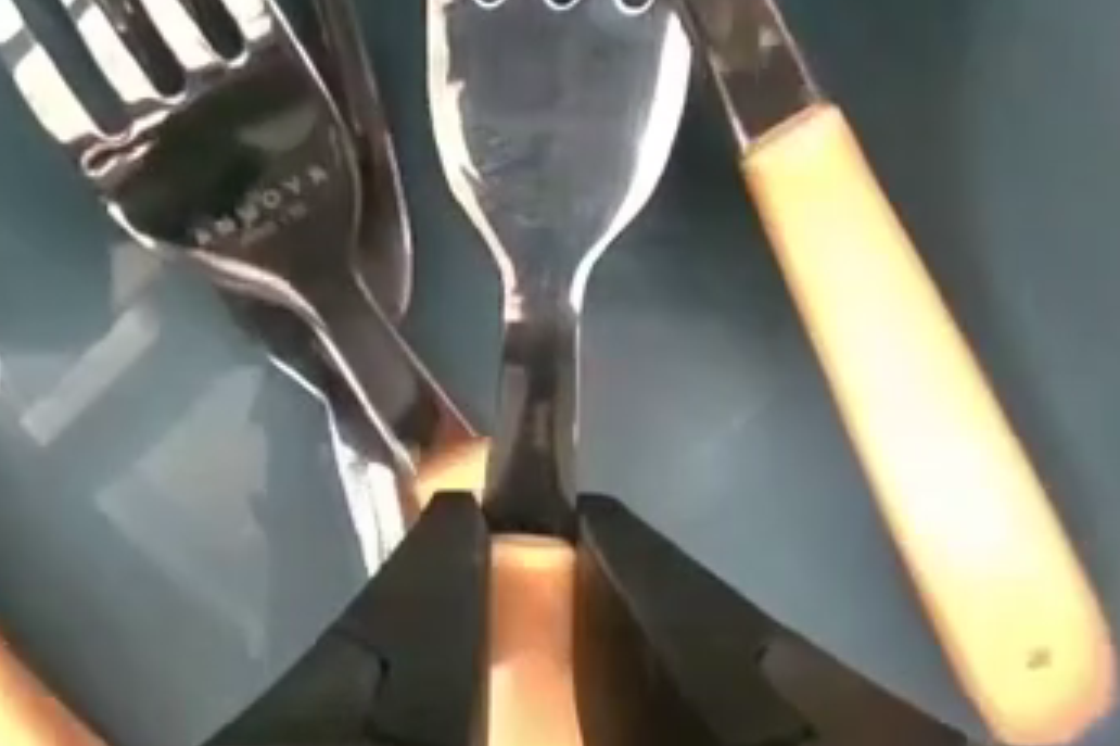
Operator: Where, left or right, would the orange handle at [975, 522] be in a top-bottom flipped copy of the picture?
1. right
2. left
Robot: 1
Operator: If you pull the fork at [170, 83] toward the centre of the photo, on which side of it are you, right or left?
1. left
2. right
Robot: 2
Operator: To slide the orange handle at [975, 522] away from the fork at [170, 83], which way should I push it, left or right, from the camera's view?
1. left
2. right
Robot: 2
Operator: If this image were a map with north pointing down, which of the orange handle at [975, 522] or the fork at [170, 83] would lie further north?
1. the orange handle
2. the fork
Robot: 1
